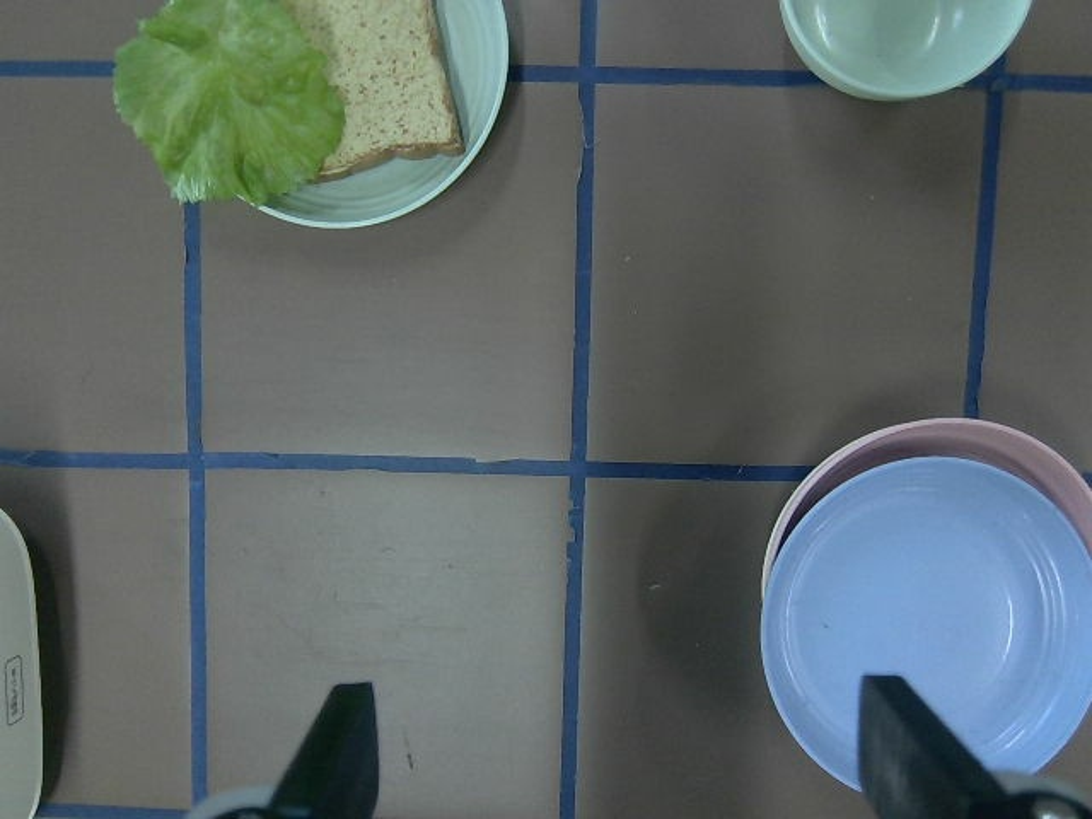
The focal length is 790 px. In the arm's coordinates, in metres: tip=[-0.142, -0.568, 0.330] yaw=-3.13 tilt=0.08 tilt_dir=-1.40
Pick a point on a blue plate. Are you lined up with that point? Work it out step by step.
Blue plate: at (934, 572)
Where the gripper would land: (582, 484)
Gap right in the picture ≈ 0.219 m
Gap up in the picture ≈ -0.060 m
Picture right, in the arm's axes = (cos(yaw), sin(yaw)) = (cos(-3.13), sin(-3.13)) = (-1.000, -0.012)
Picture up, in the arm's axes = (-sin(yaw), cos(yaw)) = (0.012, -1.000)
Move = gap right * picture right + gap up * picture up = 0.219 * (-1.000, -0.012) + (-0.060) * (0.012, -1.000) = (-0.220, 0.057) m
Goal = tip + move = (-0.142, -0.568) + (-0.220, 0.057) = (-0.362, -0.511) m
Length of the move = sqrt((-0.220)^2 + 0.057^2) = 0.227 m
Lined up (within 0.02 m)? 0.227 >= 0.02, so no
